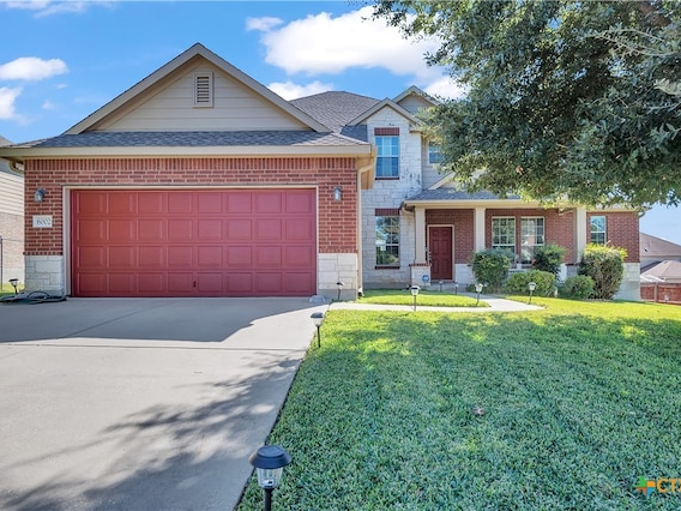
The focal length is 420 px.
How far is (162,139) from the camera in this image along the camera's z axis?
9461 millimetres

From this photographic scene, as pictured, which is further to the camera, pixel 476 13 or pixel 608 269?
pixel 608 269

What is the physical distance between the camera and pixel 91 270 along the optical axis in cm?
948

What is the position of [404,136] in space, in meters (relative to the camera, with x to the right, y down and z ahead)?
(2.47, -4.57, 15.98)

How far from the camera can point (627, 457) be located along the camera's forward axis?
259 cm

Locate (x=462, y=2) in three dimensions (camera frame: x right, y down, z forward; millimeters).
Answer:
(2057, -4257, 6996)

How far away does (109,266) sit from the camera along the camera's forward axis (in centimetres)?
944

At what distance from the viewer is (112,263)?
30.9ft

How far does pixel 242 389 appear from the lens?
12.2ft

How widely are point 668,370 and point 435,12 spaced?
6.84 meters

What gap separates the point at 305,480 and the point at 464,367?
2417mm

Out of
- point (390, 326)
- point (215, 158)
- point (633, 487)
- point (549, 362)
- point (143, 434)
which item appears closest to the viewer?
point (633, 487)

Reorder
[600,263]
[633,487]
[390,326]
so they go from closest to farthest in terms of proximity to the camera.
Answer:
[633,487] < [390,326] < [600,263]

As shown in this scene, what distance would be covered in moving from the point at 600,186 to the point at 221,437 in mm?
5735

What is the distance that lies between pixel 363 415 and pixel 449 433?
2.11 feet

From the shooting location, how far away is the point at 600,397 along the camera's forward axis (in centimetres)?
350

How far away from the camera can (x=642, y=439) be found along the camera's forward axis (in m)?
2.80

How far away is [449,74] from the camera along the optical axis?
8.40 m

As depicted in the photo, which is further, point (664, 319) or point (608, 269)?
point (608, 269)

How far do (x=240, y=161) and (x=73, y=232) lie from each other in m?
4.05

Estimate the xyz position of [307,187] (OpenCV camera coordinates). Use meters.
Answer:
(-0.70, -1.46, 9.07)

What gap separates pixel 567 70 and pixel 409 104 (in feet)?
35.1

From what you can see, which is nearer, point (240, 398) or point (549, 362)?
point (240, 398)
